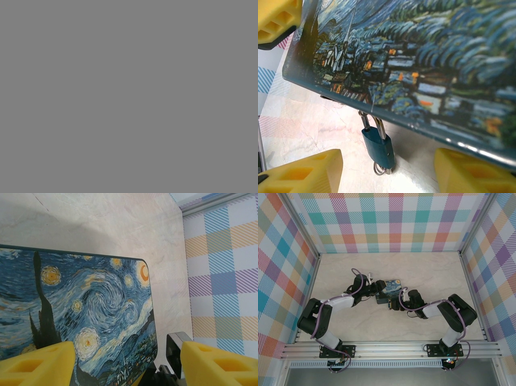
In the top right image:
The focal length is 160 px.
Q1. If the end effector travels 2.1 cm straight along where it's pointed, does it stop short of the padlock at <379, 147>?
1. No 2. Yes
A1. 1.

